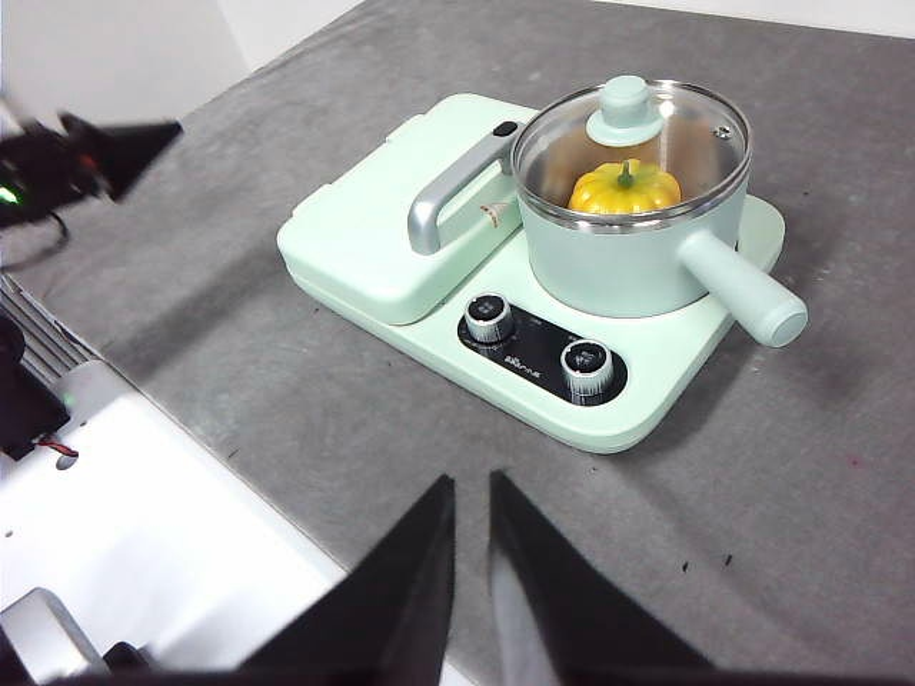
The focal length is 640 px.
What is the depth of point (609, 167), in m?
0.492
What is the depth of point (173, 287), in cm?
67.2
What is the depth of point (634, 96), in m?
0.413
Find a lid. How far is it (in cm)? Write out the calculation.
Pixel: (678, 127)
Opposite edges: (512, 154), (749, 154)
Size in the image = 749 - 512 = 237 px
Physical size ≈ 15.8 cm
Depth = focal length · physical size / size in the image = 640 · 15.8 / 237 = 42.7 cm
